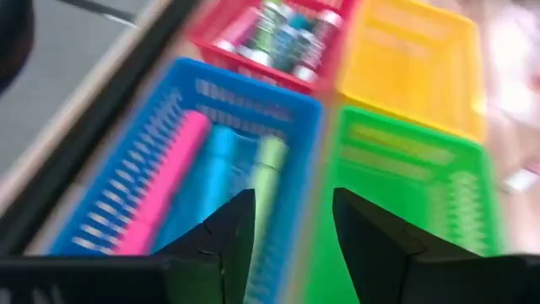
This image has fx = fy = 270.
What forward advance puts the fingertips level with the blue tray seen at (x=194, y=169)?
100 millimetres

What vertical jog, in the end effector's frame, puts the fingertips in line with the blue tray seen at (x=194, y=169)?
28 millimetres down

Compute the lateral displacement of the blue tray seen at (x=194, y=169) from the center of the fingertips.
71 millimetres to the left

